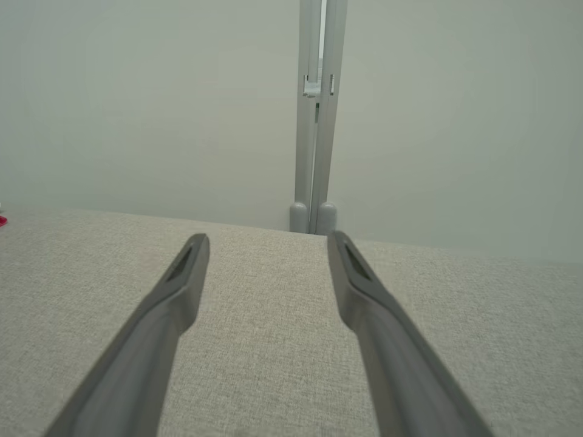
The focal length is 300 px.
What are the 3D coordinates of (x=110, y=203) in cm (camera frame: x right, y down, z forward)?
(-45.1, -3.9, 69.9)

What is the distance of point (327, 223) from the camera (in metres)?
0.654

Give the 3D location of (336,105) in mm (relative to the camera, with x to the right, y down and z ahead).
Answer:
(79, -203, 549)

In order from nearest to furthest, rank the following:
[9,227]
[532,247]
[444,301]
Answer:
[444,301]
[9,227]
[532,247]

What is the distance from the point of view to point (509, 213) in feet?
2.009

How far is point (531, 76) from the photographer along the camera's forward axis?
49.7 centimetres

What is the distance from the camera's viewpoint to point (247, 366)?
19.1 cm

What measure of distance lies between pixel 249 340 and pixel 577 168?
2.143ft

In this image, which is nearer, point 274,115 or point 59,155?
point 274,115

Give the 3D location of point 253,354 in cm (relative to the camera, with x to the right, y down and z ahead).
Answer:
(-2.5, 9.1, 19.9)

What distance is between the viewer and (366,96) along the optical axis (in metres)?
0.537

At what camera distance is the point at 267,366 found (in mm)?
193

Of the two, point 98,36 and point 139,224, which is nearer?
point 139,224

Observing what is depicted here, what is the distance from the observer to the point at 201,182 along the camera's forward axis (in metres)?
0.648

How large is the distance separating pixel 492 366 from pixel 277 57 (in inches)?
20.01

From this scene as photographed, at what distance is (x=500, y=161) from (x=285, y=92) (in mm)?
402

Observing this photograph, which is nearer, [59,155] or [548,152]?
[548,152]

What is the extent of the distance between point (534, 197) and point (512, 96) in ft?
0.651

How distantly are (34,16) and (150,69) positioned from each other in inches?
9.79

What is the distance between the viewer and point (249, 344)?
20.5 cm

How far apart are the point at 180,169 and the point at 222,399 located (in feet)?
1.804

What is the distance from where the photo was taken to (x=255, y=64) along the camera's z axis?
0.522 meters

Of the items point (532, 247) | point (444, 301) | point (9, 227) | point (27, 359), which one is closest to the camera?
point (27, 359)
